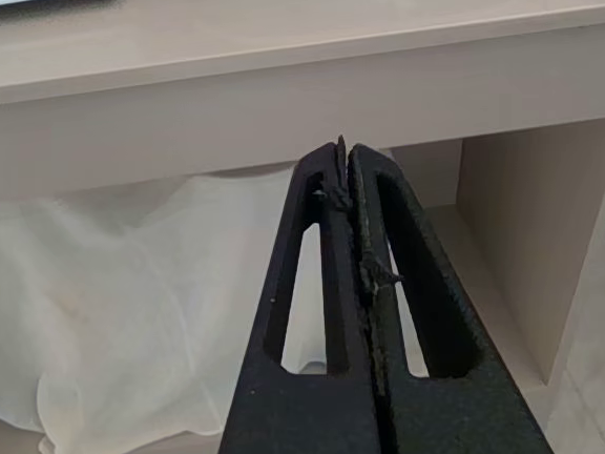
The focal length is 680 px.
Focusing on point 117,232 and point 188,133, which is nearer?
point 188,133

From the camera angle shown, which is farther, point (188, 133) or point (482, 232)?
point (482, 232)

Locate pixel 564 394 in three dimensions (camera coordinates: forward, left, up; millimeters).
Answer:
(1242, -472, -301)

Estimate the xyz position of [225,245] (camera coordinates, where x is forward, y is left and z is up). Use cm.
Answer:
(69.3, 7.9, -1.8)

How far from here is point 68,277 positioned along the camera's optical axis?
0.71 m

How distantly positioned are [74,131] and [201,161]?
97 millimetres

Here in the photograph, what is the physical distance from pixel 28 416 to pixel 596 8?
71.9 cm

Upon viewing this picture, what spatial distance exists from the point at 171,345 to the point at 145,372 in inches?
1.85

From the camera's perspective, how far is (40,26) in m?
0.51

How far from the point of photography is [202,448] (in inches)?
30.99

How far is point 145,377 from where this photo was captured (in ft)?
2.52

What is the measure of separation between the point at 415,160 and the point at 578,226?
0.35m

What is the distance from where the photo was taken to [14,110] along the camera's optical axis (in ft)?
1.53

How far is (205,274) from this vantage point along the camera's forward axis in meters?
0.71

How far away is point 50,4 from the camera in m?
0.54

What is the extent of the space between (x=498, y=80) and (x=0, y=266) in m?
0.51

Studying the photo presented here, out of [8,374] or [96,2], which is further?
[8,374]

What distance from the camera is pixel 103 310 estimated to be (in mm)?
729

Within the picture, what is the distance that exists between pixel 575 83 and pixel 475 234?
0.46m

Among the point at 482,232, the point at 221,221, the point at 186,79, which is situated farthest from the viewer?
the point at 482,232

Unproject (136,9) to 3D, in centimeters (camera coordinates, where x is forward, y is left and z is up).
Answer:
(52.0, 12.9, 16.9)

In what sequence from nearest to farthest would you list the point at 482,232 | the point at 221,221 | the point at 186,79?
the point at 186,79, the point at 221,221, the point at 482,232

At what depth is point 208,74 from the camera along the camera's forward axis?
467 millimetres
